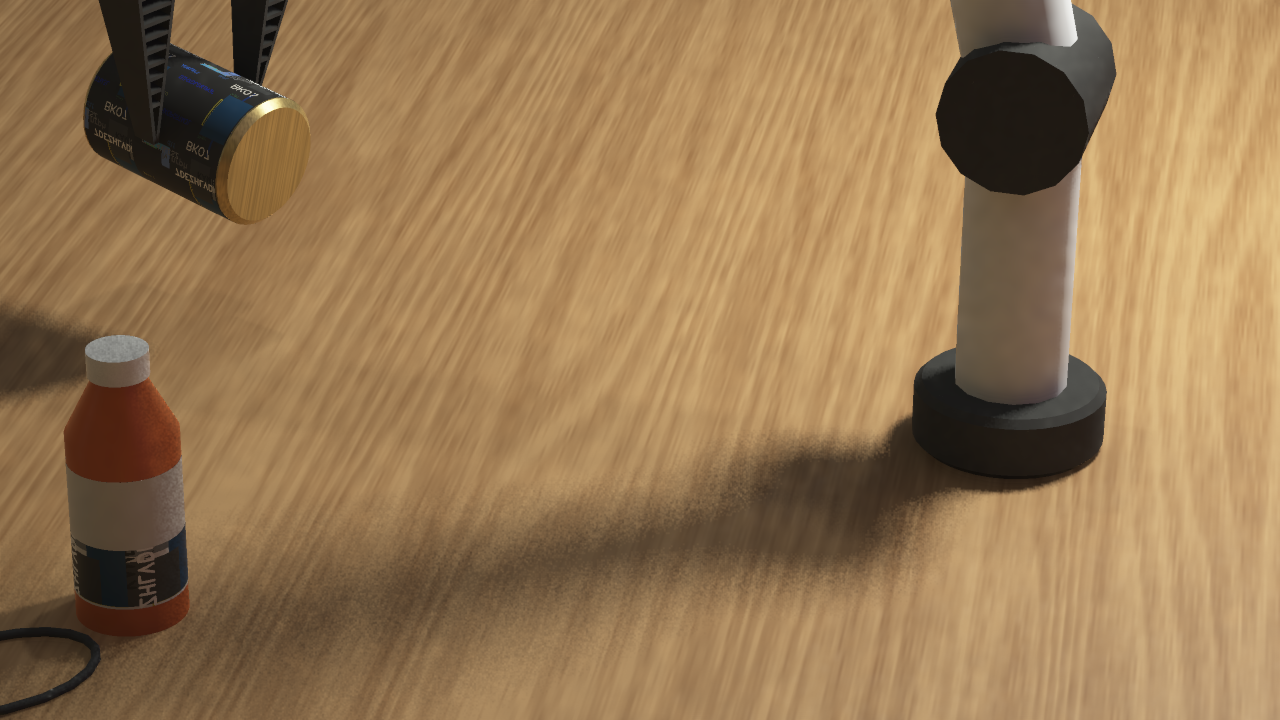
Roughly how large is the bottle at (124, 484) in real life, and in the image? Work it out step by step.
Real size ~ 14.7 cm
Edges: (116, 335), (134, 635)
Size in the image = sqrt((134 - 116)**2 + (635 - 335)**2) = 301 px
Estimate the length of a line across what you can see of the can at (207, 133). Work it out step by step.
Real size ~ 12.6 cm
Edges: (93, 78), (300, 179)
Size in the image = sqrt((300 - 93)**2 + (179 - 78)**2) = 230 px
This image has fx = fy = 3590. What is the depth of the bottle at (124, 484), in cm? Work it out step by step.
Depth = focal length * real size / size in the image = 3590 * 14.7 / 301 = 175.3 cm
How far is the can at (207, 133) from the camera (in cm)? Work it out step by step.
Depth = focal length * real size / size in the image = 3590 * 12.6 / 230 = 196.7 cm
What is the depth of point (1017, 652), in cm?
172.1
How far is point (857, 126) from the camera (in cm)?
232.3
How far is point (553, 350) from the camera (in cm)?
201.8
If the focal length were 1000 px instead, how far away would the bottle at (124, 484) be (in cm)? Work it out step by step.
Depth = focal length * real size / size in the image = 1000 * 14.7 / 301 = 48.8 cm
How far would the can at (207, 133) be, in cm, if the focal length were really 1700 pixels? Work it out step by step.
Depth = focal length * real size / size in the image = 1700 * 12.6 / 230 = 93.1 cm
